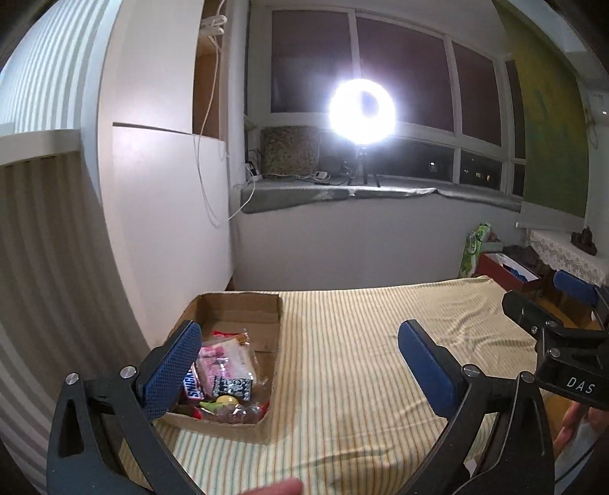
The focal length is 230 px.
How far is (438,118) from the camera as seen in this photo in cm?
138.0

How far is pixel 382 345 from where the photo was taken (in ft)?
1.182

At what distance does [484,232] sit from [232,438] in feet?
3.877

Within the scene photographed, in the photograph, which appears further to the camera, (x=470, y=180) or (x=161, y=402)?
(x=470, y=180)

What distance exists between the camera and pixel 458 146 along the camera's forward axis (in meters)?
1.433

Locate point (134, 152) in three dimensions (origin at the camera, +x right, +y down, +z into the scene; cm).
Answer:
(-25.9, -15.7, 27.4)

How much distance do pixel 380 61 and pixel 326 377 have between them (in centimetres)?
191.3

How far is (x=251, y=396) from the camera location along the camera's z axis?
0.773 feet

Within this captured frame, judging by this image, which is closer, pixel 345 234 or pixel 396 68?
pixel 345 234

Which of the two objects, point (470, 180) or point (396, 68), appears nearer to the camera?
point (396, 68)

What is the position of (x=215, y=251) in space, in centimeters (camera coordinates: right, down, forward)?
(-26.8, -0.3, 71.0)

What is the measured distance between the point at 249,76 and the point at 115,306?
5.262 ft

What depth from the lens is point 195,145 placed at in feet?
1.678

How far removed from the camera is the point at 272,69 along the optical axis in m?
1.242

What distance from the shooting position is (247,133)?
1.377m

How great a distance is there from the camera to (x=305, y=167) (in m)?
1.433

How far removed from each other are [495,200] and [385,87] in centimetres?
109.8

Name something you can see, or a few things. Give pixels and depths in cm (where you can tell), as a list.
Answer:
- pink-and-clear plastic packet [225, 362]
- glowing white ring lamp [362, 110]
- small black-and-white patterned pack [234, 387]: 23.8 cm
- bed [381, 343]: 36.6 cm
- shallow brown cardboard box [274, 335]
